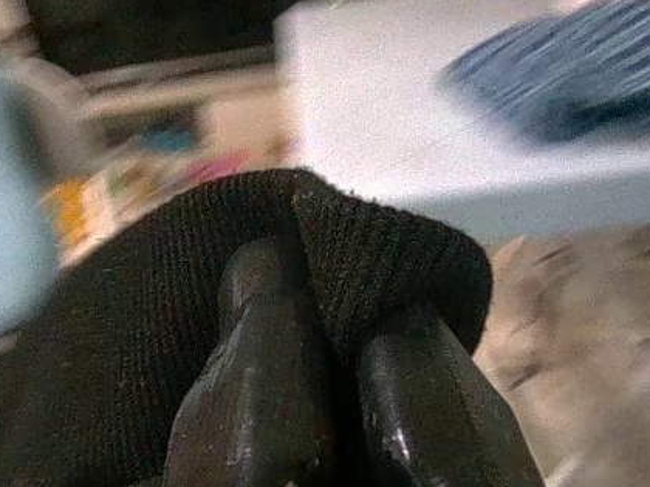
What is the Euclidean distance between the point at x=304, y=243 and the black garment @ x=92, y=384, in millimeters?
50 mm
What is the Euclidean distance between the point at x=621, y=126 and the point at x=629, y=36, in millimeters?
62 mm
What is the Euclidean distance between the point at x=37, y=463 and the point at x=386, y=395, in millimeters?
78 mm
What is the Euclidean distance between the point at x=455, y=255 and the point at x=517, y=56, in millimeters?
478 mm
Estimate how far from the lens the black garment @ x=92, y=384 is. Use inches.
4.2 in
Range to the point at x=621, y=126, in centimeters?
46.0 cm
